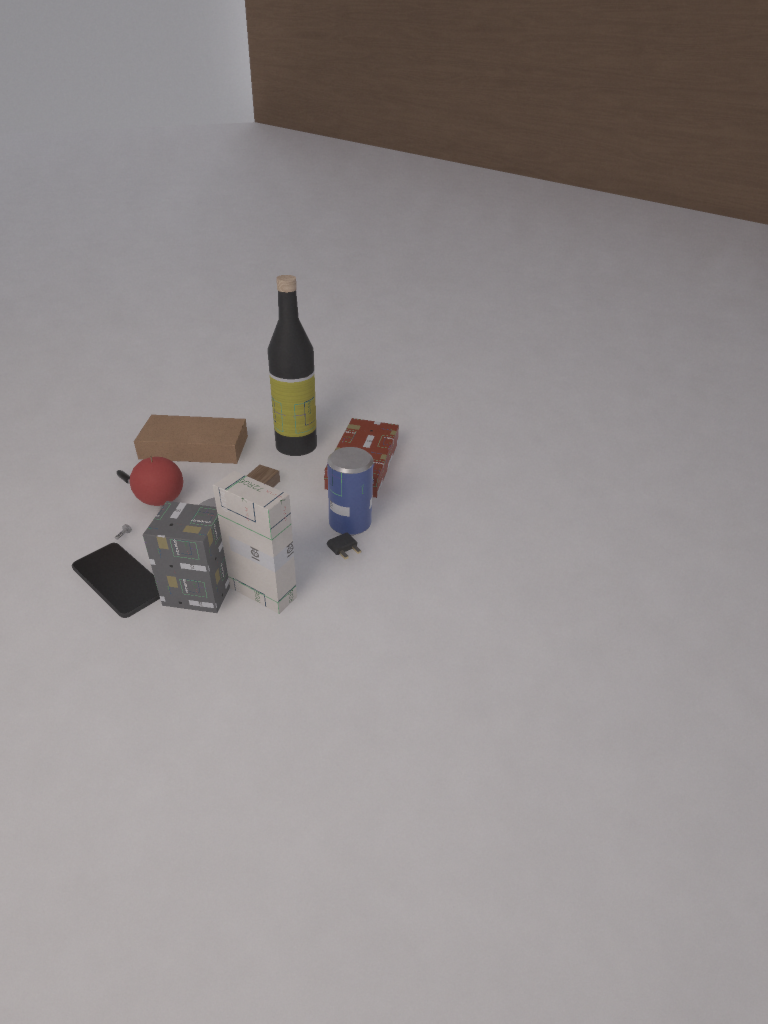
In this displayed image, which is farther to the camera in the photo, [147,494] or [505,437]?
[505,437]

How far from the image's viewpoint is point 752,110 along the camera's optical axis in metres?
2.600

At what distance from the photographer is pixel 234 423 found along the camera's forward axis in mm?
1080

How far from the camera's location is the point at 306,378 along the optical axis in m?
0.992

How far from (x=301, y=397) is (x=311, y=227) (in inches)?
65.06

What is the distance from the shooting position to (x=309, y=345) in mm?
976

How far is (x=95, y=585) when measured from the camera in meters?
0.795

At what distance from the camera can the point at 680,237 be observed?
247.0 cm

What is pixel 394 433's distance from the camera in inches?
42.18

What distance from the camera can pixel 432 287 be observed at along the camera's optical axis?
72.51 inches

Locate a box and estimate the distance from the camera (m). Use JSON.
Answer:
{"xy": [257, 540], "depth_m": 0.715}

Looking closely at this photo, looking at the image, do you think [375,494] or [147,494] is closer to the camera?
[147,494]

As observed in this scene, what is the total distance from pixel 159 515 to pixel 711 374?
1.302 meters

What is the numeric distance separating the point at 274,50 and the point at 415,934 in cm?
570.3

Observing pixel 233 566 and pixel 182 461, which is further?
pixel 182 461

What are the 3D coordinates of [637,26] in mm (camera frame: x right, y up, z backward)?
(1185, 2270, -2788)

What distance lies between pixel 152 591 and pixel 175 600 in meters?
0.043

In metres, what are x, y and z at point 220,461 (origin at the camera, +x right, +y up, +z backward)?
(-0.286, 0.088, -1.044)
